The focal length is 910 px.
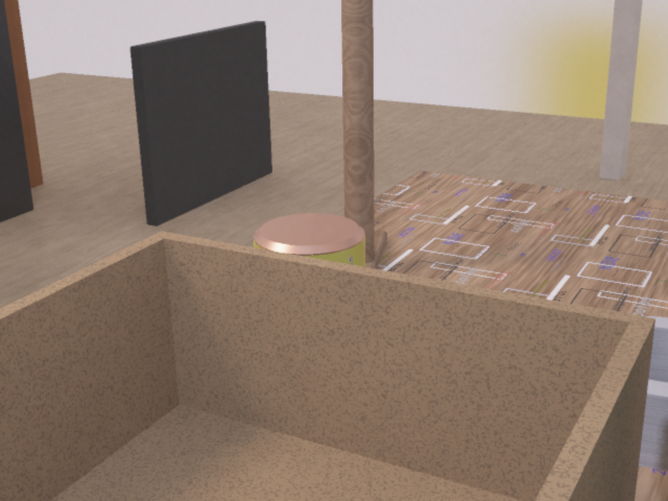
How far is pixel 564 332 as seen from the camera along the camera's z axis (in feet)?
1.491

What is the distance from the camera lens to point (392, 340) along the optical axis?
19.89 inches

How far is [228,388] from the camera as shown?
1.894ft

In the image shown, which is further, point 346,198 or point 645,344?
point 346,198

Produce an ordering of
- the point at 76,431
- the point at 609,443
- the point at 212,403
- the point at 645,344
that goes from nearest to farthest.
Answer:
the point at 609,443
the point at 645,344
the point at 76,431
the point at 212,403

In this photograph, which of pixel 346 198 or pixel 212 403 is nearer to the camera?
pixel 212 403

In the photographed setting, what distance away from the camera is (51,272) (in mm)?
2815

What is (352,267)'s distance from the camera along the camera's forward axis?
51.0 cm

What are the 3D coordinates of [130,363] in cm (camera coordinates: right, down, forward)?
(-12.3, 6.9, 55.2)

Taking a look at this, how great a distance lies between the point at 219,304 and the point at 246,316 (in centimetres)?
2.0

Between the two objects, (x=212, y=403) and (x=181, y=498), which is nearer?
(x=181, y=498)

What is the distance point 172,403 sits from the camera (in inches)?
23.48

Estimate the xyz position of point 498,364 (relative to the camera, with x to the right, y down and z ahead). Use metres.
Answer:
(0.086, 0.060, 0.478)

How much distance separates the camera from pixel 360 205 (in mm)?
790

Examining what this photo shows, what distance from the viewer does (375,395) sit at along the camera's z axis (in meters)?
0.523

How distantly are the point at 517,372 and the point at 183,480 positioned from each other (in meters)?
0.200

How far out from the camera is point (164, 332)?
577 millimetres

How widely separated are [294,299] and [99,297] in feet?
0.364

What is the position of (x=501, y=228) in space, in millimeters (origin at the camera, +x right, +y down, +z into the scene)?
(171, -23, 928)

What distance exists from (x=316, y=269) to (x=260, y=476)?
4.89 inches

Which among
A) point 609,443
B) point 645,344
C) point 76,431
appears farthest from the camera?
point 76,431

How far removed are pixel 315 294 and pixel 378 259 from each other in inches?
12.52

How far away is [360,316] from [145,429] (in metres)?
0.167
